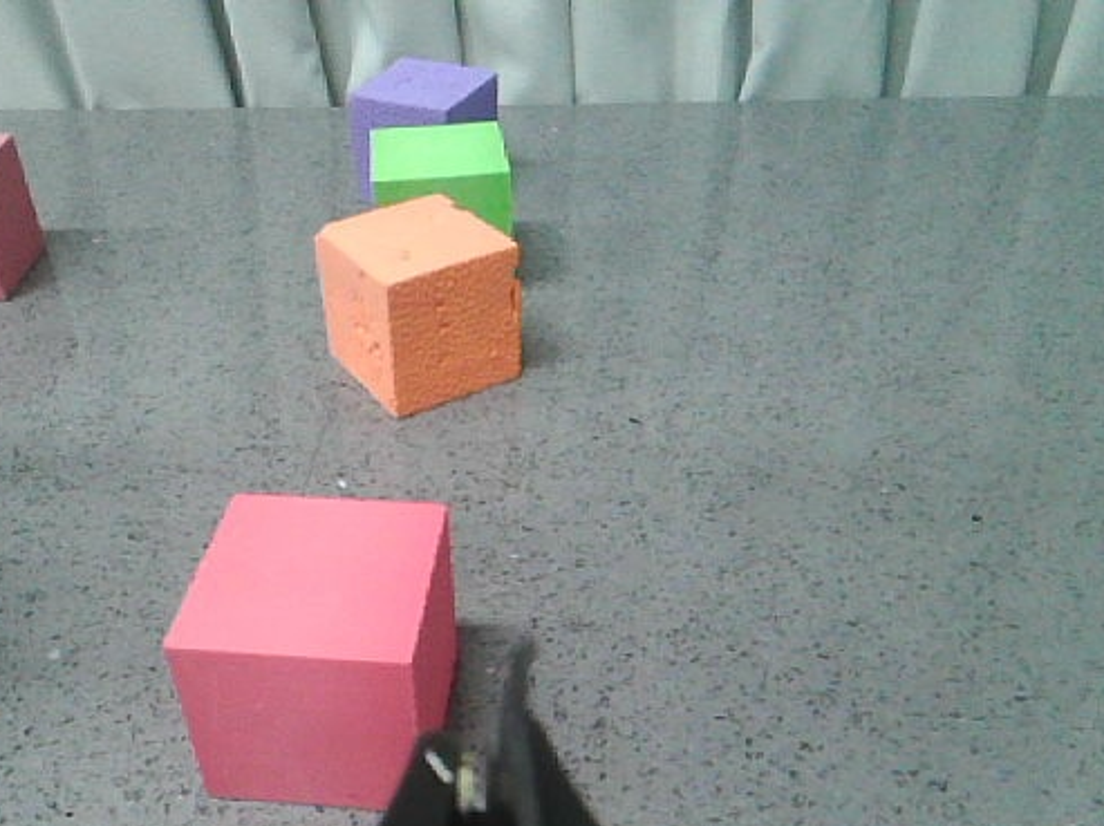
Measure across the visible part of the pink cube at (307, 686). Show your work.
Physical size ≈ 8.2 cm
Opposite edges: (302, 802), (317, 500)
Size in pixels = sqrt((317 - 302)^2 + (802 - 500)^2) = 302 px
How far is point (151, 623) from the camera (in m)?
0.360
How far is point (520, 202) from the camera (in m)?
0.604
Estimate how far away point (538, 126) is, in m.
0.690
